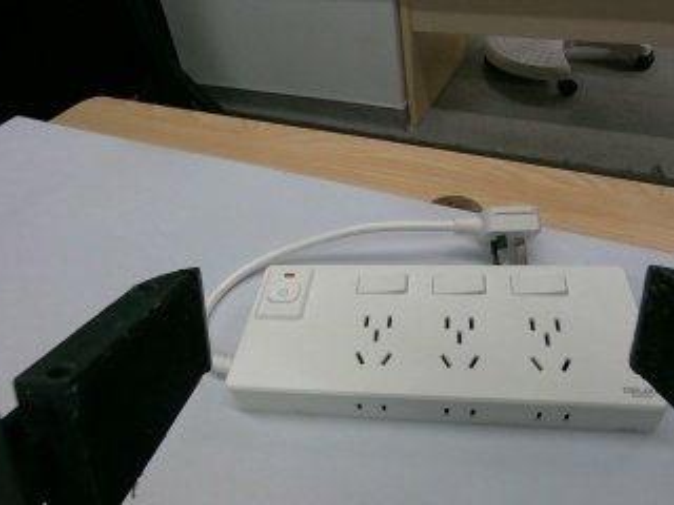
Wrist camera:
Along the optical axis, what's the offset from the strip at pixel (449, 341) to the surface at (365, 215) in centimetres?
The camera's distance to the surface at (365, 215) is greater than its distance to the strip at pixel (449, 341) by 12.1 centimetres.
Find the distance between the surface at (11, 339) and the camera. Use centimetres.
Measured from the camera, the surface at (11, 339) is 32.8 centimetres away.
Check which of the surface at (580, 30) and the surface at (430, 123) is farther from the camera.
Of the two, the surface at (580, 30) and the surface at (430, 123), the farther is the surface at (430, 123).
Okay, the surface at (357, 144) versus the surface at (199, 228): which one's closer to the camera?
Looking at the surface at (357, 144) and the surface at (199, 228), the camera sits closer to the surface at (199, 228).
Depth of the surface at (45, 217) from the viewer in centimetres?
Seen from the camera, the surface at (45, 217) lies at a depth of 42.8 centimetres.
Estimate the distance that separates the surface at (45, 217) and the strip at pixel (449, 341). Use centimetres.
The Euclidean distance from the surface at (45, 217) to the strip at pixel (449, 341) measures 37.9 centimetres.
